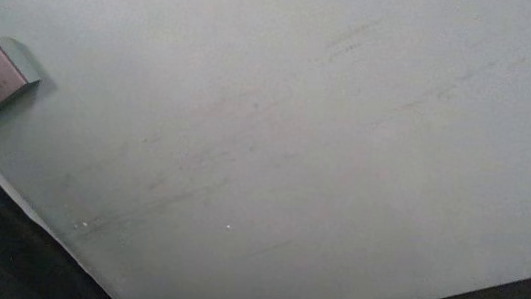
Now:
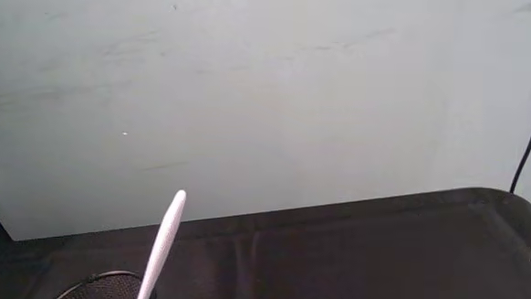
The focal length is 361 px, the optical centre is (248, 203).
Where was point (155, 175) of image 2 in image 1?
[264, 257]
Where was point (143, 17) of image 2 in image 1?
[228, 122]
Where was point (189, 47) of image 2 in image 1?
[276, 136]
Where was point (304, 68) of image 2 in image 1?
[398, 126]
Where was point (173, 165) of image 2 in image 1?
[280, 245]
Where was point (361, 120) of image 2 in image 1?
[476, 161]
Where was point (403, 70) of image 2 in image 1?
[517, 100]
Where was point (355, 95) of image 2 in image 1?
[462, 139]
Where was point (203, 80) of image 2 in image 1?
[295, 163]
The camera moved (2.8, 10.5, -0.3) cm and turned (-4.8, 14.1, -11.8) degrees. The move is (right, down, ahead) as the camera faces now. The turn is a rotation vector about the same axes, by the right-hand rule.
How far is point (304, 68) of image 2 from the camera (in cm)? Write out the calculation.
Match in image 1: (398, 126)
Lens distortion: small
Corrected for the turn = (398, 126) rotated by (4.8, -14.1, 11.8) degrees = (318, 123)
Disparity in y = 123 - 68 = 55 px
Pixels from centre = 123 - 203 = -80 px
Depth = (focal length · move down - pixels from centre · move ahead) / disparity = (361 · 10.5 - (-80) · (-0.3)) / 55 = (3790.5 - 24) / 55 = 3766.5 / 55 = 68.5 cm
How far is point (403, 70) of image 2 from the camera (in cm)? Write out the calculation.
Match in image 1: (517, 100)
Lens distortion: small
Corrected for the turn = (517, 100) rotated by (4.8, -14.1, 11.8) degrees = (418, 126)
Disparity in y = 126 - 70 = 56 px
Pixels from centre = 126 - 203 = -77 px
Depth = (focal length · move down - pixels from centre · move ahead) / disparity = (361 · 10.5 - (-77) · (-0.3)) / 56 = (3790.5 - 23.1) / 56 = 3767.4 / 56 = 67.3 cm
